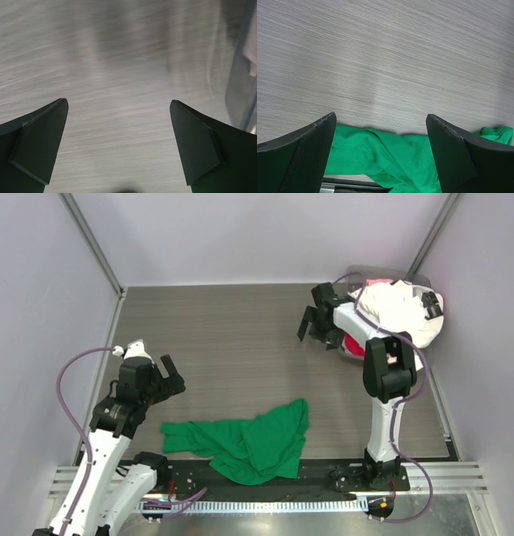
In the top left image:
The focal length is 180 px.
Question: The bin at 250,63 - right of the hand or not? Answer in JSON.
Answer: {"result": true}

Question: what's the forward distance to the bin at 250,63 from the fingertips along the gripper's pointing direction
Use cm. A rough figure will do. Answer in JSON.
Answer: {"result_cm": 3}

